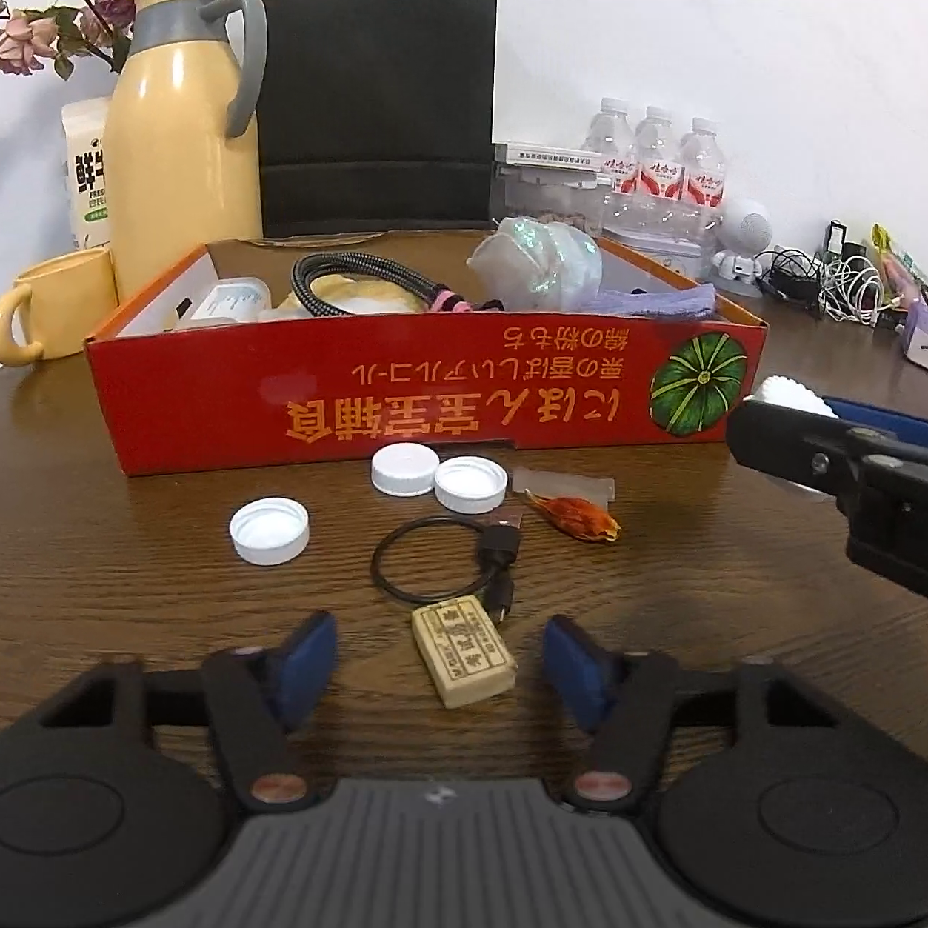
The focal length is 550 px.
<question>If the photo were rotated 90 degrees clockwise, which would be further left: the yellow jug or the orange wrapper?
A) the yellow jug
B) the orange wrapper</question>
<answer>B</answer>
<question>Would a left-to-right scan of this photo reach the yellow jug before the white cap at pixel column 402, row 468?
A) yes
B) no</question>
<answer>A</answer>
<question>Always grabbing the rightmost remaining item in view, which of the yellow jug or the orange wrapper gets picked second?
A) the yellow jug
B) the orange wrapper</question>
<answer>A</answer>
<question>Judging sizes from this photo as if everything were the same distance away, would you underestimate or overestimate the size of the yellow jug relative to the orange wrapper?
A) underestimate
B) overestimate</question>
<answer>A</answer>
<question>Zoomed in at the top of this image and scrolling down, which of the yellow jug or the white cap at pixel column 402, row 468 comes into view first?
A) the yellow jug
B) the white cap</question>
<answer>A</answer>
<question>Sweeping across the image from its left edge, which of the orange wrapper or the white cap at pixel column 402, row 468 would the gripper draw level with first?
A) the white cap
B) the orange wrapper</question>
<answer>A</answer>
